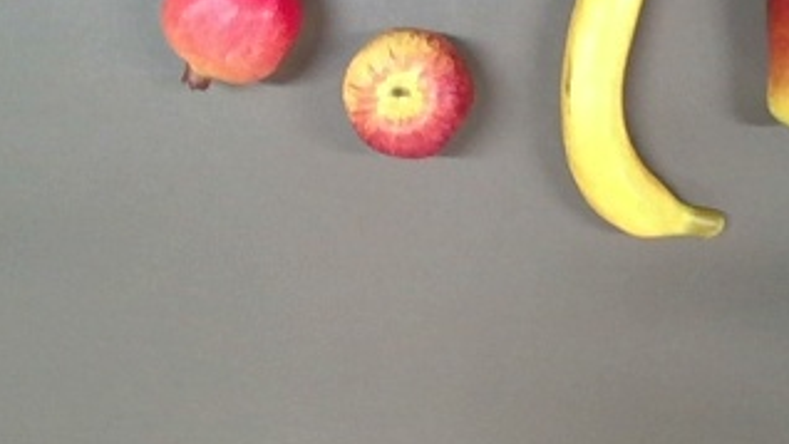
From the image, the width of the apple near (405,83) is estimated at 7.2 cm.
The estimated depth of the apple near (405,83) from the camera is 52.6 cm.
